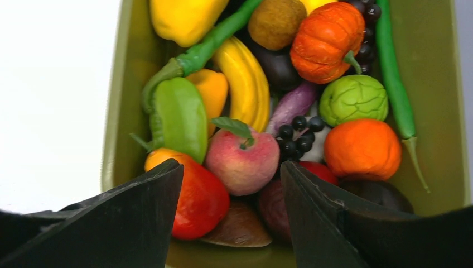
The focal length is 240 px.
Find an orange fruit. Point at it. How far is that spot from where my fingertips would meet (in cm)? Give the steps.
Where the fingertips would meet: at (230, 162), depth ≈ 14.9 cm
Orange fruit: at (362, 144), depth ≈ 22.4 cm
Forward = object depth − fingertip depth = 22.4 − 14.9 = 7.5 cm
Right of the fingertips ≈ 12.2 cm
Down from the fingertips ≈ -0.7 cm
Distance = √(forward² + right² + down²) = √(7.5² + 12.2² + (-0.7)²) = 14.3 cm
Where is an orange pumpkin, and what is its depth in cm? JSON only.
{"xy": [327, 42], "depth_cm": 21.7}
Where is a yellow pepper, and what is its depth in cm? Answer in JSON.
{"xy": [183, 18], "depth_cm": 20.3}
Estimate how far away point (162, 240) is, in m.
0.12
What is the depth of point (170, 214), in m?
0.13
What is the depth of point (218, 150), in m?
0.21
